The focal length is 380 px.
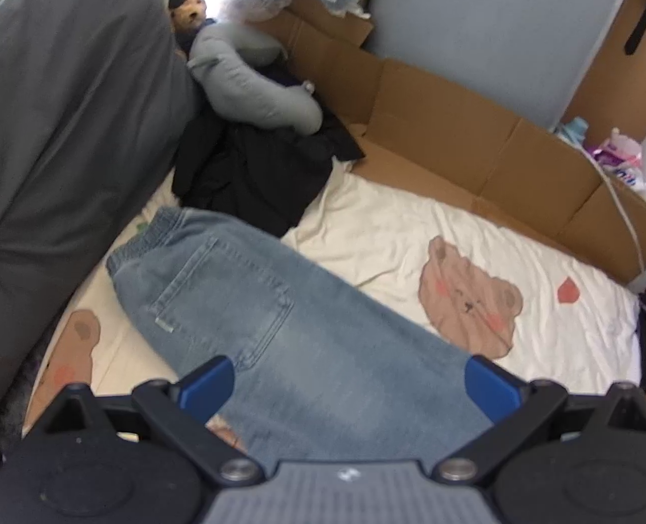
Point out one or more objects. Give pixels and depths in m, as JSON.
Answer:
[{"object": "grey mattress", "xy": [478, 9], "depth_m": 0.520}, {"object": "grey neck pillow", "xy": [252, 89], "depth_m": 0.548}, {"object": "cream bear-print sheet", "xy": [403, 240], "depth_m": 0.647}]

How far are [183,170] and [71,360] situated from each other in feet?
1.149

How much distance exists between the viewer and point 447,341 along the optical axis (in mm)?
548

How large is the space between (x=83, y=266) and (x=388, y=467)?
593mm

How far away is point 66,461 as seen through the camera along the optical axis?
5.3 centimetres

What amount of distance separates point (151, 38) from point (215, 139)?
21.2 centimetres

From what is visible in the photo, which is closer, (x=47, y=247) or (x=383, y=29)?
(x=47, y=247)

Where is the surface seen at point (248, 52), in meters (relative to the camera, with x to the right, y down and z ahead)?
(-0.155, -0.414, 0.643)

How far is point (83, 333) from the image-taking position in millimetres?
473

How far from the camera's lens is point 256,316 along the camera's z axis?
0.502m

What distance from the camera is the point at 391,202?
696mm

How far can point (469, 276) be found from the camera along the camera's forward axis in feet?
2.042

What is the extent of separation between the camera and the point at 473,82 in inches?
24.90

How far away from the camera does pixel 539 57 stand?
0.531m

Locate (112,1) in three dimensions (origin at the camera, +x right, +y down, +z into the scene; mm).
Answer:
(-301, -361, 357)

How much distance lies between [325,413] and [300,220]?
1.015 ft

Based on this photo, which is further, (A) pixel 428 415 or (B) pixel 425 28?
(B) pixel 425 28

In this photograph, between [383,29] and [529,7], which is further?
[383,29]
